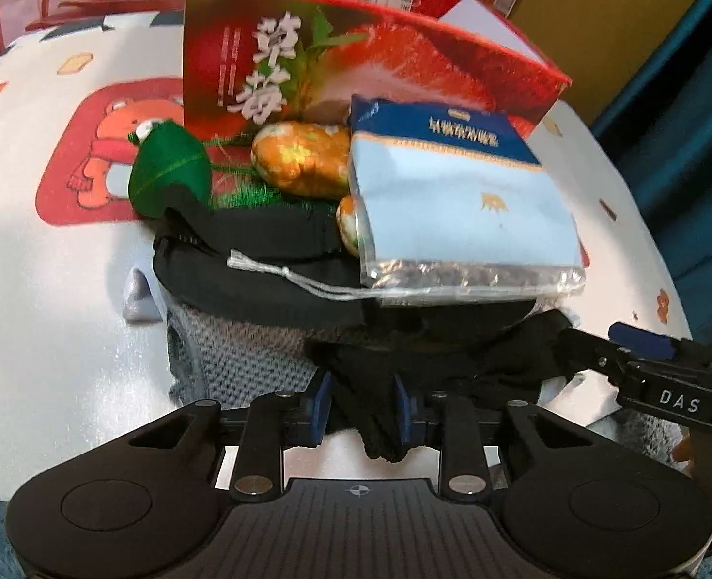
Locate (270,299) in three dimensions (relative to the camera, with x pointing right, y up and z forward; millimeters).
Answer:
(-38, -4, 156)

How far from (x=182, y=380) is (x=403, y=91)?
237 millimetres

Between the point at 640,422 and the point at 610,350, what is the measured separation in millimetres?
122

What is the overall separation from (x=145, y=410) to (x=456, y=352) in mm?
165

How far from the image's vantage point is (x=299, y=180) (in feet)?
0.664

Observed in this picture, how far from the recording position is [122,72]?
0.859 ft

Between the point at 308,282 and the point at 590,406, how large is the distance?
0.238 meters

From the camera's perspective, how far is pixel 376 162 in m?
0.182

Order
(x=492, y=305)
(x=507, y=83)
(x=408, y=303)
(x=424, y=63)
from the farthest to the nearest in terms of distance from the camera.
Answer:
1. (x=507, y=83)
2. (x=424, y=63)
3. (x=492, y=305)
4. (x=408, y=303)

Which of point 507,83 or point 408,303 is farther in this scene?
point 507,83

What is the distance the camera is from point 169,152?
0.161 metres

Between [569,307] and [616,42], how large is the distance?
0.633m

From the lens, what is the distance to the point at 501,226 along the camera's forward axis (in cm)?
19.2

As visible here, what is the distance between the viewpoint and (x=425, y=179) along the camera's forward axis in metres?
0.188

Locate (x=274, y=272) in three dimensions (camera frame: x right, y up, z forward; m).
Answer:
(-0.039, 0.008, 0.171)

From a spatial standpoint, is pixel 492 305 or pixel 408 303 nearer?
pixel 408 303

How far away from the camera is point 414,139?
19.8cm

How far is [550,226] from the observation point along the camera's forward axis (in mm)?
212

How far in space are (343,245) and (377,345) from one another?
57 millimetres

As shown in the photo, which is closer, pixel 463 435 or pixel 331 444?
pixel 463 435

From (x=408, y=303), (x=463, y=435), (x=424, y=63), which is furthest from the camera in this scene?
(x=424, y=63)

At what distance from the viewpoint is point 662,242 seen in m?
0.418

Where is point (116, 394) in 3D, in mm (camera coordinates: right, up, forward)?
(-125, -54, 153)
